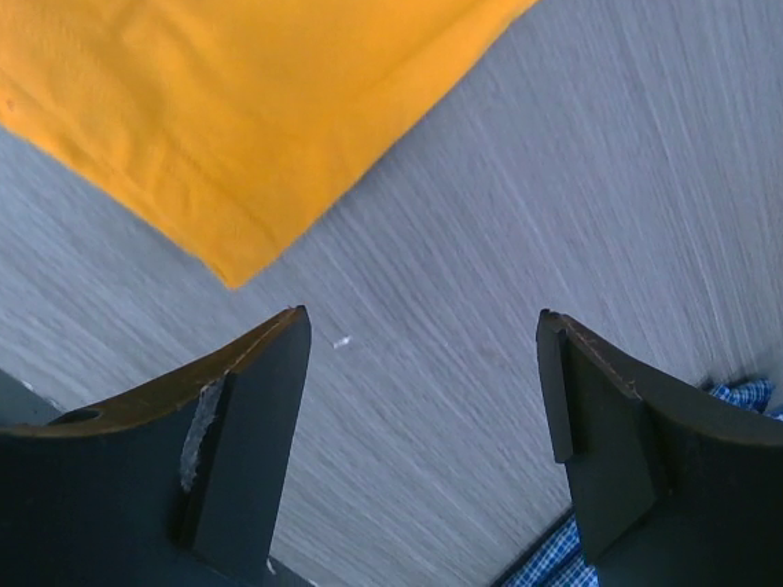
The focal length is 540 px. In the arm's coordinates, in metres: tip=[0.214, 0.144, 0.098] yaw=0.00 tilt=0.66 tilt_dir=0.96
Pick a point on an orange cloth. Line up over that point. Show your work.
Orange cloth: pixel (223, 74)
Spot straight below the gripper: (343, 235)
Gap right in the image ≈ -0.040 m
Gap up in the image ≈ 0.063 m
Image right, in the arm's axes = (cos(yaw), sin(yaw)) = (cos(0.00), sin(0.00)) = (1.000, 0.000)
Image up, in the arm's axes = (-sin(yaw), cos(yaw)) = (0.000, 1.000)
Move = gap right × image right + gap up × image up = -0.040 × (1.000, 0.000) + 0.063 × (0.000, 1.000) = (-0.040, 0.063) m
Goal = tip + move = (0.214, 0.144) + (-0.040, 0.063) = (0.174, 0.207) m
Length of the move = √((-0.040)² + 0.063²) = 0.075 m
Lined up before the move (within 0.02 m)? 0.075 ≥ 0.02, so no
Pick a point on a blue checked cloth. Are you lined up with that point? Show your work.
Blue checked cloth: pixel (557, 565)
Spot straight below the gripper: (343, 235)
Gap right in the image ≈ 0.126 m
Gap up in the image ≈ -0.234 m
Image right, in the arm's axes = (cos(yaw), sin(yaw)) = (cos(0.00), sin(0.00)) = (1.000, 0.000)
Image up, in the arm's axes = (-sin(yaw), cos(yaw)) = (0.000, 1.000)
Move = gap right × image right + gap up × image up = 0.126 × (1.000, 0.000) + (-0.234) × (0.000, 1.000) = (0.126, -0.234) m
Goal = tip + move = (0.214, 0.144) + (0.126, -0.234) = (0.340, -0.090) m
Length of the move = √(0.126² + (-0.234)²) = 0.266 m
Lined up (within 0.02 m)? 0.266 ≥ 0.02, so no
